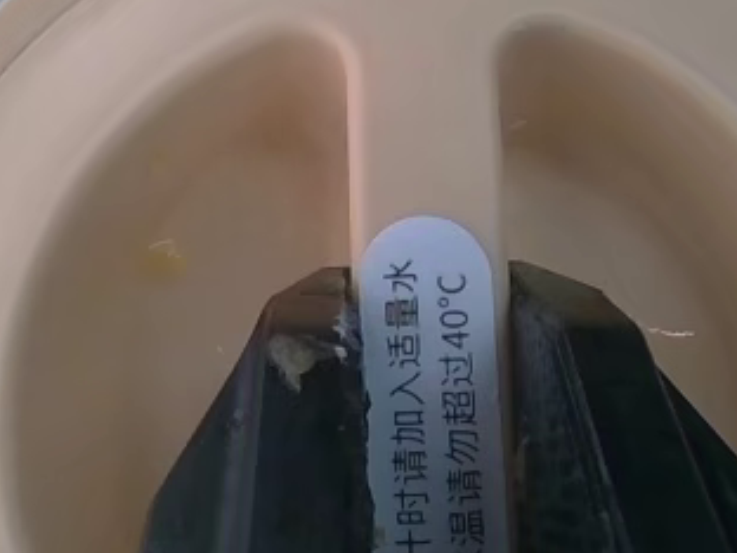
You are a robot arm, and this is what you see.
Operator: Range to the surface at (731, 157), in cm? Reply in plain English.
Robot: The distance from the camera to the surface at (731, 157) is 10.4cm.
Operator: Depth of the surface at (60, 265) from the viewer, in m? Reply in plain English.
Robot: The depth of the surface at (60, 265) is 0.101m.
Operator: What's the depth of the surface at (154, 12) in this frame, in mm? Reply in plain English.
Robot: The camera is separated from the surface at (154, 12) by 105mm.
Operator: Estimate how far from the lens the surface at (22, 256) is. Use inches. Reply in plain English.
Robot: The camera sees the surface at (22, 256) at a depth of 3.9in.
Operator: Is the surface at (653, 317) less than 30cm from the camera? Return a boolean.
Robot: true
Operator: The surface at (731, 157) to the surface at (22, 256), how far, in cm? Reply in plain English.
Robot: The surface at (731, 157) and the surface at (22, 256) are 7.8cm apart.
